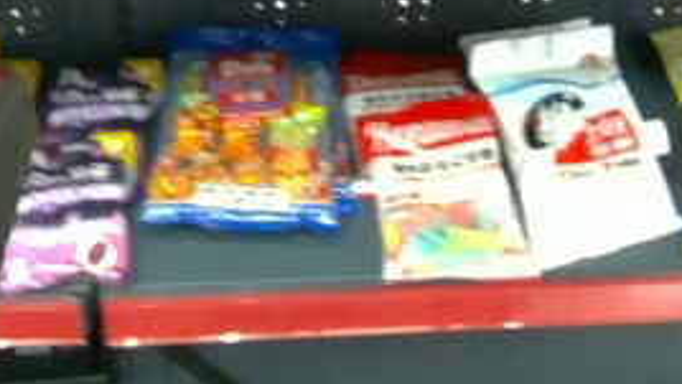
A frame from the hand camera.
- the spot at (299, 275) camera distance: 0.66 m
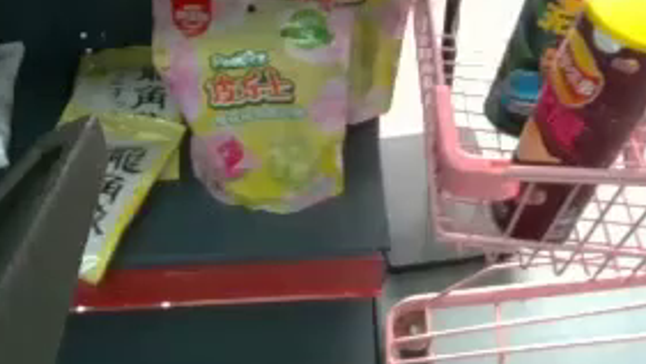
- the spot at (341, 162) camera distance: 0.71 m
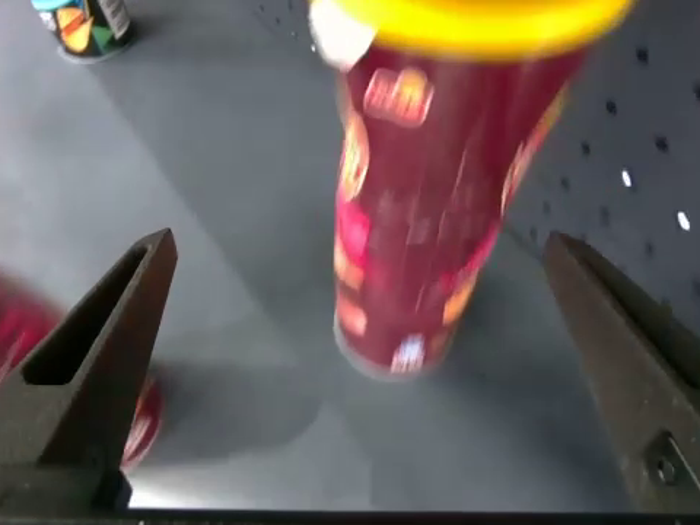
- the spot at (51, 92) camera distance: 0.36 m
